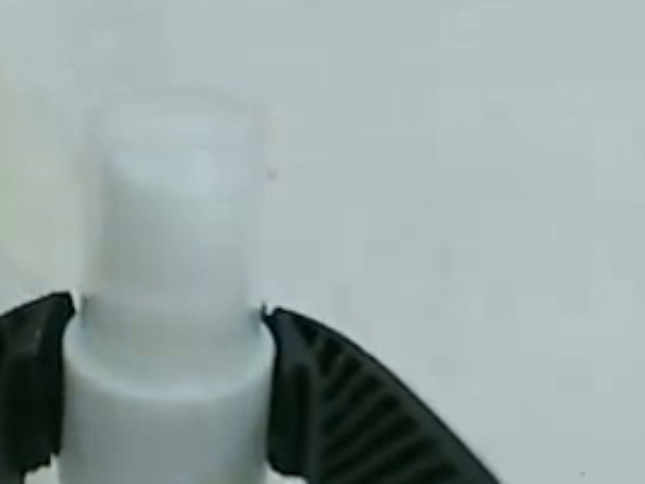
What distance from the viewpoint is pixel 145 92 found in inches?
9.50

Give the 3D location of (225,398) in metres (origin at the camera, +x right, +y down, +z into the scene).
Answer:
(-0.011, 0.017, 0.122)

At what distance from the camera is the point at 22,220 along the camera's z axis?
0.244m

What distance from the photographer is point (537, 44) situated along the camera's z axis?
25.5 centimetres

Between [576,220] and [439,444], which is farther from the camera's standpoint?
[576,220]

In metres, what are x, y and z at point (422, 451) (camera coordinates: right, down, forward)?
(0.009, 0.020, 0.107)

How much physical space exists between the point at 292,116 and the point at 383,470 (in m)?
0.154

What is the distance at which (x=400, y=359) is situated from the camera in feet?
0.885

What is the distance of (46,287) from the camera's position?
250mm

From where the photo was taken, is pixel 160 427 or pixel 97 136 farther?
pixel 97 136

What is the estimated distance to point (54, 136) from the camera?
0.789ft

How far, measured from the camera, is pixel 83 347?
4.87 inches

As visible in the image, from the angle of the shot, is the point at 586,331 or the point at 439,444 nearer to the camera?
the point at 439,444

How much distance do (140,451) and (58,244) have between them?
5.25 inches

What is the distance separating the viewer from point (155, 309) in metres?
0.119

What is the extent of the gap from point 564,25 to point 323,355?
15.3cm

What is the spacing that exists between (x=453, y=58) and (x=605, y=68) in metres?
0.036

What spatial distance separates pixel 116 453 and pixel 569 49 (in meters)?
0.170

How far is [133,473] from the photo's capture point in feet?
0.407

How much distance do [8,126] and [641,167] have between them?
0.488 feet

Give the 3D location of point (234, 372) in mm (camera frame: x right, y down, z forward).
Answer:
(-10, 15, 123)
